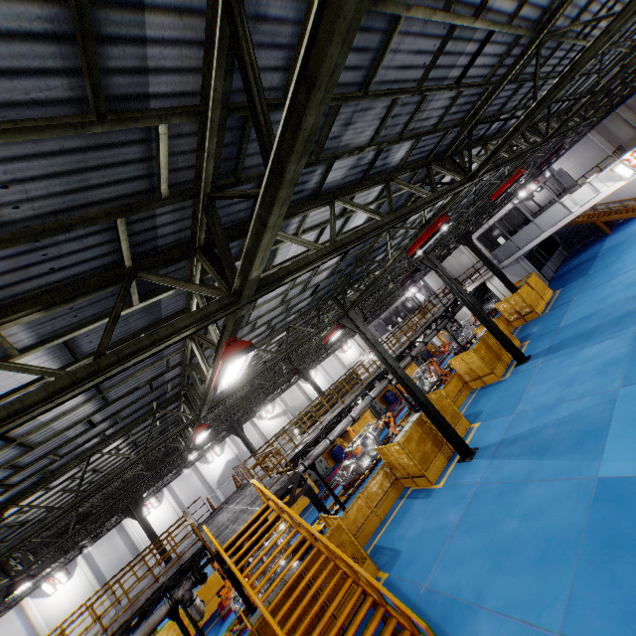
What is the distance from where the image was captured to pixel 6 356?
12.6ft

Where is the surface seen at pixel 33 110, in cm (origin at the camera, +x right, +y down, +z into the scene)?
(-191, -139, 213)

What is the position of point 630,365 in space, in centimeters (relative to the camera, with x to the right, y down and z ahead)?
(1101, 166, 1120)

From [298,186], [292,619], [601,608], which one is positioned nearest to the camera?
[298,186]

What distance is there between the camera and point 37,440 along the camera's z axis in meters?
6.33

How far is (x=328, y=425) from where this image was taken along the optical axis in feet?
61.8

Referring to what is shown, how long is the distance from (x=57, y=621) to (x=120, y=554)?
5717 millimetres

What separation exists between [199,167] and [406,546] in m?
13.4

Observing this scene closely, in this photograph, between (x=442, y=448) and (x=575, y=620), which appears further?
(x=442, y=448)

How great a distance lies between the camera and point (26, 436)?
572 cm

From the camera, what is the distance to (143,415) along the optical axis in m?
9.84

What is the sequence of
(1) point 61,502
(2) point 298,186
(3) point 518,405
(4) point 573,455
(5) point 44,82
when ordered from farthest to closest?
(3) point 518,405, (1) point 61,502, (4) point 573,455, (2) point 298,186, (5) point 44,82

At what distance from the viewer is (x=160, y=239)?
400 centimetres

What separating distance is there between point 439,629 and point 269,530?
247 inches

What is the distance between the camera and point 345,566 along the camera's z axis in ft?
29.5

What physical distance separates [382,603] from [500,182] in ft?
54.2

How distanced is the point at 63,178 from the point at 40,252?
34.0 inches

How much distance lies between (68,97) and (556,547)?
11445mm

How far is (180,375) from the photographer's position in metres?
8.99

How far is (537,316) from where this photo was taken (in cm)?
2284

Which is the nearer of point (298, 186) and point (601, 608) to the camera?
point (298, 186)

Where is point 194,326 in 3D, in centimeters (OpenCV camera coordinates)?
(-149, 10, 383)

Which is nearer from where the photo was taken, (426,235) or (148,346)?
(148,346)
